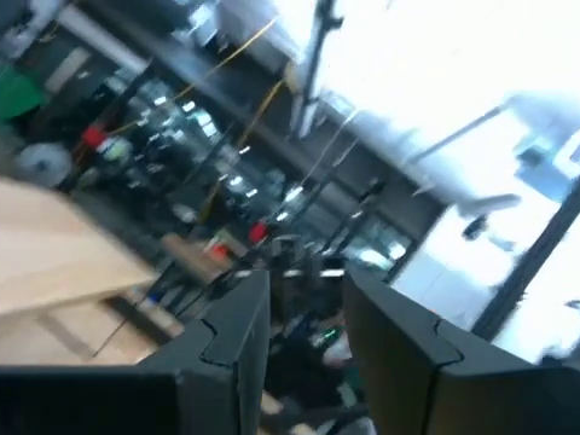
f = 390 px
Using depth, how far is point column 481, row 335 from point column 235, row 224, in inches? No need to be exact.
That's roughly 133 in.
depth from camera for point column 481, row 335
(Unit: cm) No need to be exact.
The depth is 74 cm.
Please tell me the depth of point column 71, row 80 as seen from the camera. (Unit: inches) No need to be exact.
Depth: 165 in.
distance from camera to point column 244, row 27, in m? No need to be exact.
Around 3.90 m.
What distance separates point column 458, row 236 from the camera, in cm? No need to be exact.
It's 382 cm away.
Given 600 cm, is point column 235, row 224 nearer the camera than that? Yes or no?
yes
